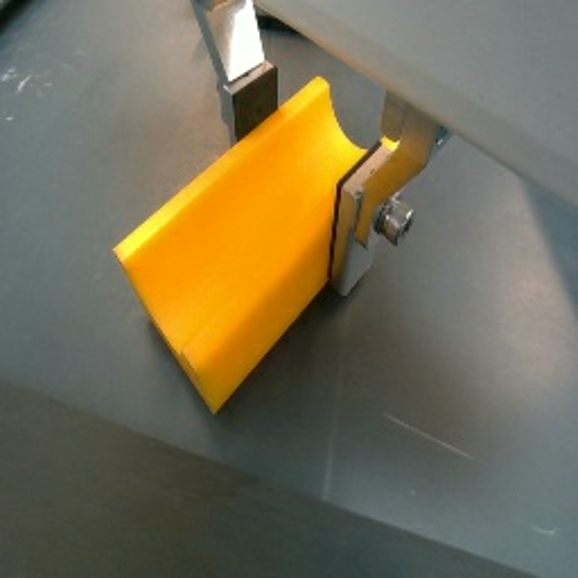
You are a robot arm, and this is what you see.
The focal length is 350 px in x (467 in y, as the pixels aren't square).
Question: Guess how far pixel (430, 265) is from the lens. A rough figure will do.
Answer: 15 cm

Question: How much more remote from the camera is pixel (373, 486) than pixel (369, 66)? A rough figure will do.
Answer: 5 cm

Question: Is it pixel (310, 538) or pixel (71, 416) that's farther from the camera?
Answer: pixel (71, 416)

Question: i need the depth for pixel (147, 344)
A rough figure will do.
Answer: 14 cm

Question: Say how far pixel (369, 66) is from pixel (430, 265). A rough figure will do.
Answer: 10 cm

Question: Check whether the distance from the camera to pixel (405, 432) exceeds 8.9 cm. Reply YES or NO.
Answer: YES

